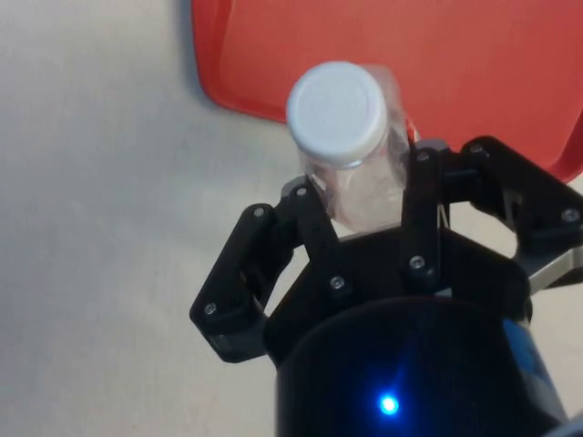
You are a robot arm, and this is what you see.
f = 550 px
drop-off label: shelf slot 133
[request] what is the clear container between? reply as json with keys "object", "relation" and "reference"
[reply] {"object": "clear container", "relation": "between", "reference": "gripper fingers"}
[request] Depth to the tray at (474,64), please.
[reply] 452 millimeters
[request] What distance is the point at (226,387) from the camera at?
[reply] 528 millimeters
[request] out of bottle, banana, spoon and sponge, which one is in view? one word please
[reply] bottle
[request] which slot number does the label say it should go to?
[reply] slot 133
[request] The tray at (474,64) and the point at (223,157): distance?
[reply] 216 millimeters
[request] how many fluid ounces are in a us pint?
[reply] 16 fluid ounces
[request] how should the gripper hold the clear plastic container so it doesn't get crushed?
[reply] gently, around its sides
